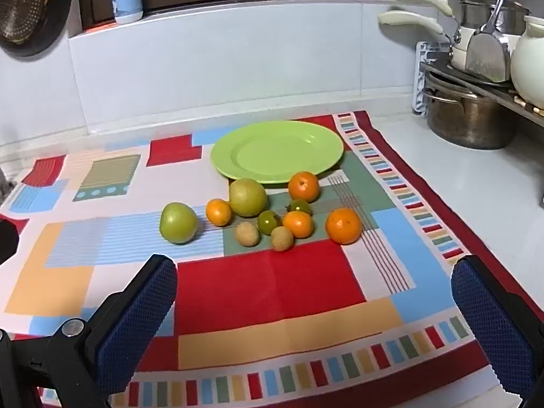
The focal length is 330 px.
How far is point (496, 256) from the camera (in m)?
0.338
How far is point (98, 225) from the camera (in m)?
0.394
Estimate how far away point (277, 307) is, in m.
0.297
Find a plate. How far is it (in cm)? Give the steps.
Position in the image: (277, 151)
Opposite edges: (210, 158), (343, 148)
Span in the image = √((343 - 210)² + (158 - 148)²) = 133 px
Actual span ≈ 22.1 cm
Distance = focal length · actual span / span in the image = 330 · 22.1 / 133 = 54.8 cm
